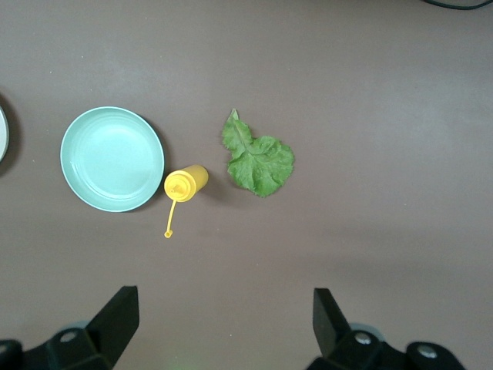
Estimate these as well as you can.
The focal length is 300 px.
**Question:** If the arm adds an item to the left end of the row formed by the green lettuce leaf and the yellow squeeze bottle located at (183, 183), which one does it go next to, the yellow squeeze bottle located at (183, 183) or the green lettuce leaf?
**Answer:** the yellow squeeze bottle

**Question:** Hit the mint green plate located at (112, 156) from its left side, as seen in the image: would it move toward the picture's middle?
**Answer:** yes

**Question:** If a robot told to pick up whichever of the yellow squeeze bottle located at (183, 183) or the green lettuce leaf is on the right grabbed the wrong one, which did it grab?
**Answer:** the yellow squeeze bottle

**Question:** If you cut the photo in half but wanted to keep the mint green plate located at (112, 156), which half would you keep, right or left?
**Answer:** left

